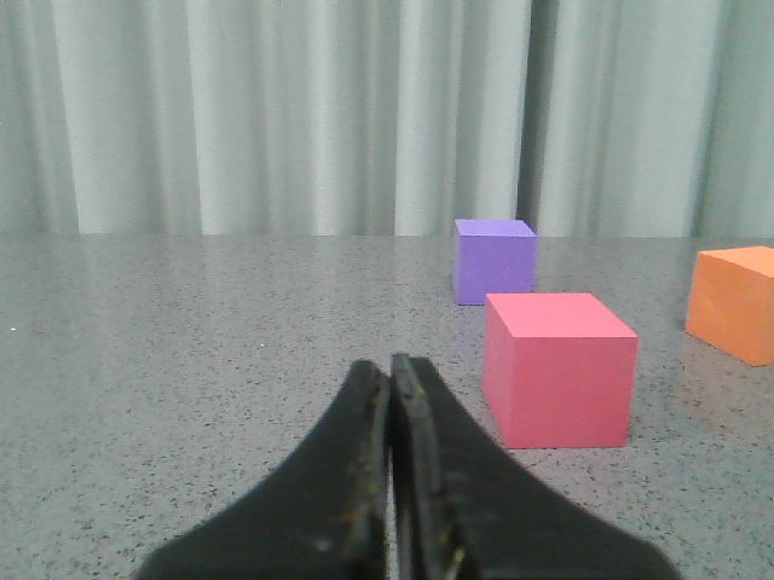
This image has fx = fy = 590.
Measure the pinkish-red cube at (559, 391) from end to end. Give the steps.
Real size ≈ 8.1 cm
Edges: (559, 294), (559, 446)
Size in pixels = 446 - 294 = 152 px
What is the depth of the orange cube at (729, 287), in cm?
40.8
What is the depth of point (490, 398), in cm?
33.1
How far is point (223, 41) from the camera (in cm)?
65.7
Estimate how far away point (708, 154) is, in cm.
72.1
